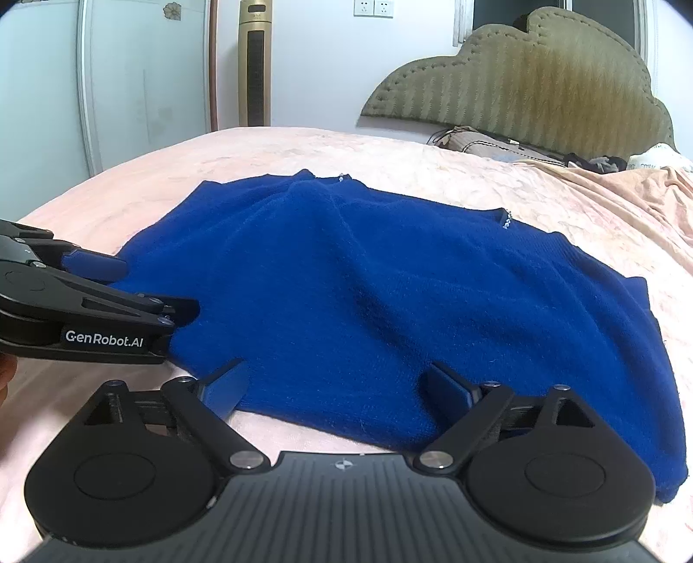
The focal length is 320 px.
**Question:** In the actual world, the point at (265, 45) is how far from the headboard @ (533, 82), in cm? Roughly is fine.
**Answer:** 117 centimeters

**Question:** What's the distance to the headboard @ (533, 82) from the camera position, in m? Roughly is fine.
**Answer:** 1.04 meters

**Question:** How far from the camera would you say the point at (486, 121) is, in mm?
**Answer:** 1206 millimeters

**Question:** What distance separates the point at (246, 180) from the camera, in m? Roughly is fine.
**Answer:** 0.35 meters

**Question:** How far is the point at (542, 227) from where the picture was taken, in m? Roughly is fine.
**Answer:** 0.32 meters

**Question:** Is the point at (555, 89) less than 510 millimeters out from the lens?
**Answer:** no

